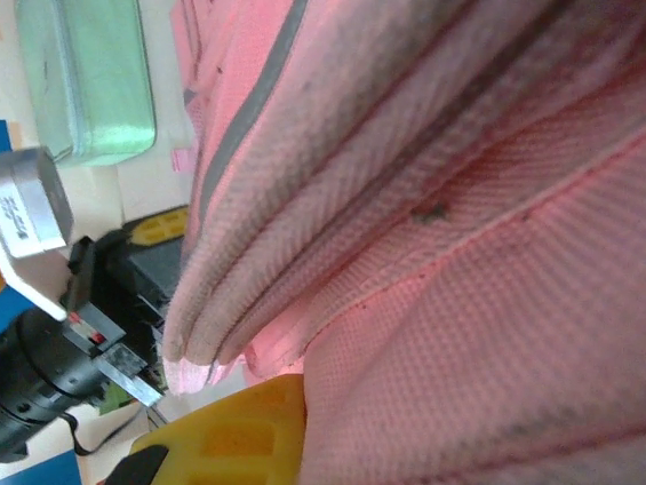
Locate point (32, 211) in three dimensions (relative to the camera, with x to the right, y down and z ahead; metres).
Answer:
(-0.129, -0.014, 0.193)

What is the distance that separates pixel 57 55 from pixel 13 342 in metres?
0.373

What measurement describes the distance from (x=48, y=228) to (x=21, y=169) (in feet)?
0.091

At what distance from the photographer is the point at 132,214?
0.667 metres

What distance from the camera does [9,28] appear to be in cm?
63.2

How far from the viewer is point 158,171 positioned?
0.546 meters

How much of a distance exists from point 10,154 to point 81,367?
108mm

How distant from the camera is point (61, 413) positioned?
23.4 cm

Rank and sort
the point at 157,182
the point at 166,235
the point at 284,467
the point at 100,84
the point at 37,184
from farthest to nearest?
1. the point at 157,182
2. the point at 100,84
3. the point at 166,235
4. the point at 37,184
5. the point at 284,467

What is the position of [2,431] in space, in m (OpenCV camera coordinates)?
(-0.163, 0.096, 0.222)

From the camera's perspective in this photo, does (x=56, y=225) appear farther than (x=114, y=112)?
No

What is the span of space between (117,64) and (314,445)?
0.534 meters

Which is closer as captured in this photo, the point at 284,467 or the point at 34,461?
the point at 284,467

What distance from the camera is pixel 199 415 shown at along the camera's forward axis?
0.072 meters

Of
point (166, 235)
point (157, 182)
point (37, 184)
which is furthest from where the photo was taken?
point (157, 182)

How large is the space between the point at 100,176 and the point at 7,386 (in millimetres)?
575

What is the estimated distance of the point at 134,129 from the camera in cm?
51.1

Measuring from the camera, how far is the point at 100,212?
0.729 metres

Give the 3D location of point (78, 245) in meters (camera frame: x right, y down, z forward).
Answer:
(-0.145, 0.002, 0.260)

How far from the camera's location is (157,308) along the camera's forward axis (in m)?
0.231

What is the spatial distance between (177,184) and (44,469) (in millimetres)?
560

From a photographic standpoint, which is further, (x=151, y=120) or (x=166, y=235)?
(x=151, y=120)

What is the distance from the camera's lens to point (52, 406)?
227mm
